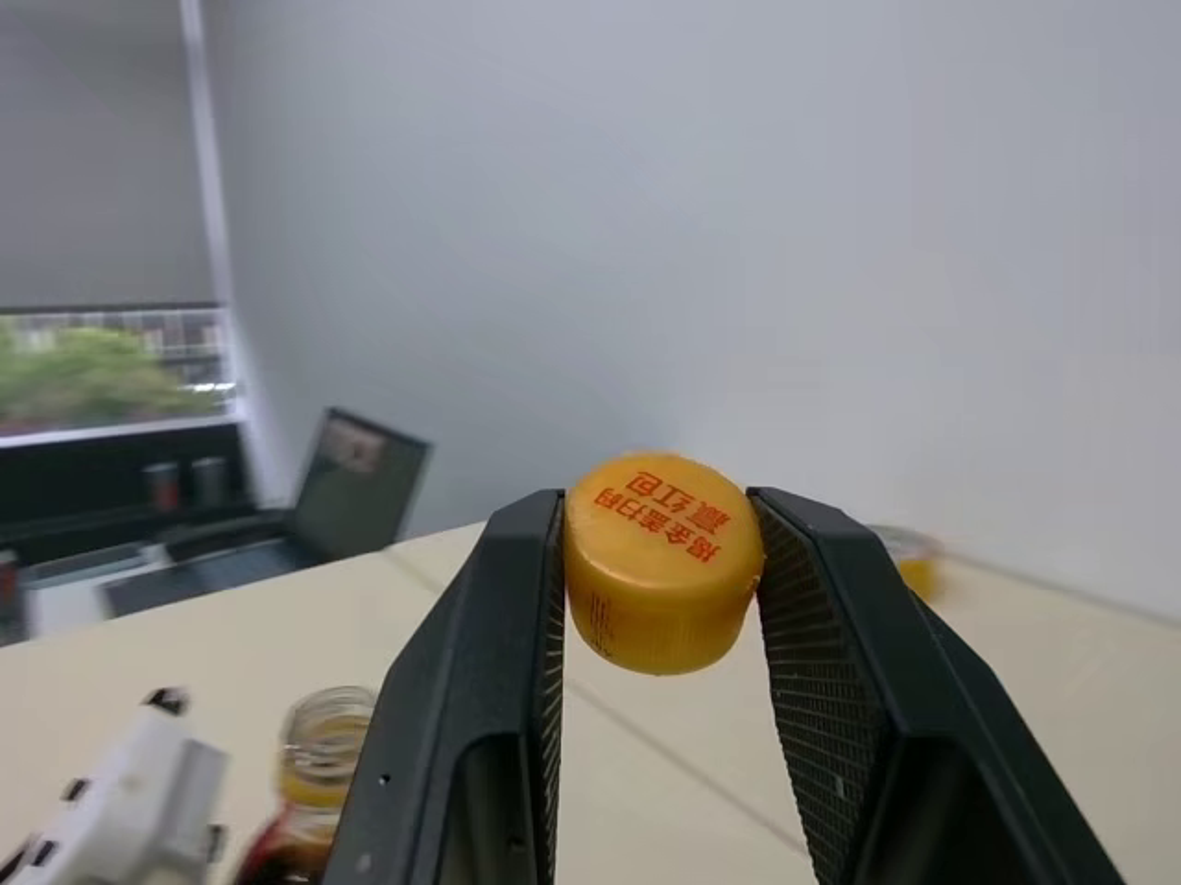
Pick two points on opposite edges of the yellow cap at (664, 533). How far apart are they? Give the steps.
Real size: about 3.0 cm
Opposite edges: (664, 454), (664, 673)
Size in the image = 673 - 454 = 219 px
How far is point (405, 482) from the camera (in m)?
0.877
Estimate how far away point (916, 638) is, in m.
0.066
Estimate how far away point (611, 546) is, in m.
0.086
